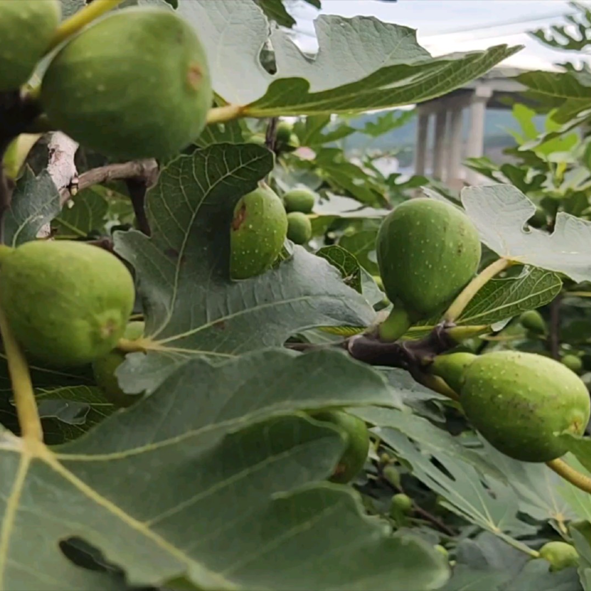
is the green fig at (131,84) further away than 0.2 metres from cam
Return a boolean.
True
is the large green leaf at (203,272) further away than 0.8 metres from cam
Return a boolean.
False
is the point at (214,9) further away than 0.6 metres from cam
Return a boolean.
False
is the yellow-green stem at (15,366) further away than 0.28 metres from cam
Return a boolean.
True
is the point at (347,69) further away than 0.3 metres from cam
Return a boolean.
True
